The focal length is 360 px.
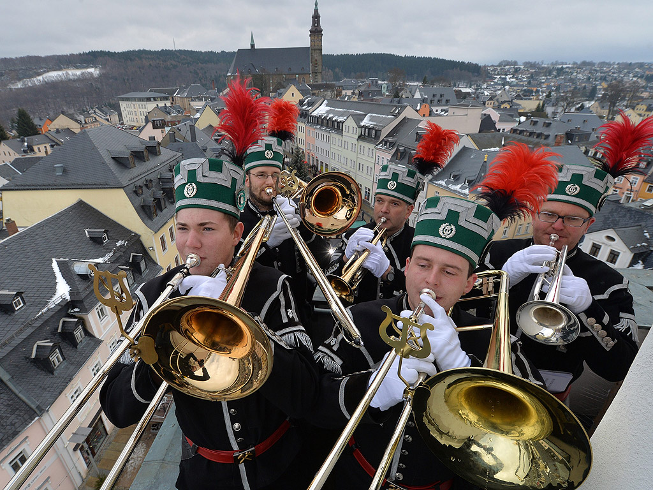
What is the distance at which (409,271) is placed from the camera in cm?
303

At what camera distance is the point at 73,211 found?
60.4 feet

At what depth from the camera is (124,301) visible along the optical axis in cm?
206

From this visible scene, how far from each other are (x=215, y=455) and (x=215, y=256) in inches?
64.6

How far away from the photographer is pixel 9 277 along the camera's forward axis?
13938 mm

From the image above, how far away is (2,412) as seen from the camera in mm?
11680

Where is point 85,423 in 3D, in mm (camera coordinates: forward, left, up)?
(14867, 10104, -7461)

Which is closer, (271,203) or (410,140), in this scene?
(271,203)

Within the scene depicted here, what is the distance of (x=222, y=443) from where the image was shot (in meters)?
2.88

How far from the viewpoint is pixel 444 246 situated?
287cm

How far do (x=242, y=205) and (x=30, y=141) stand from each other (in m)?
67.9

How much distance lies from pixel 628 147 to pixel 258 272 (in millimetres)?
4628

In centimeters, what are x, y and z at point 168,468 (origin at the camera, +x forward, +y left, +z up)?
(377, 167, -237)

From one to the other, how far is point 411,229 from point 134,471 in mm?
13560

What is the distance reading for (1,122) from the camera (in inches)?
3120

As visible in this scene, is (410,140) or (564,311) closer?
(564,311)

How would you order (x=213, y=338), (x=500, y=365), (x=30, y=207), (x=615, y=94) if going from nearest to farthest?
(x=500, y=365)
(x=213, y=338)
(x=30, y=207)
(x=615, y=94)

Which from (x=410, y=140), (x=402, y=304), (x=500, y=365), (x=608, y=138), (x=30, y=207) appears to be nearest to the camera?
(x=500, y=365)

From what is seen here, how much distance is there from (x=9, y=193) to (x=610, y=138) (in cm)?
2561

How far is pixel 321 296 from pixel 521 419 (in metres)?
3.80

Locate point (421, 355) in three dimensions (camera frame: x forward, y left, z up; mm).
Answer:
(1790, -481, -554)

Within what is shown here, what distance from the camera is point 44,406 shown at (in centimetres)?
1249

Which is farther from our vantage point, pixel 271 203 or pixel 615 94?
pixel 615 94
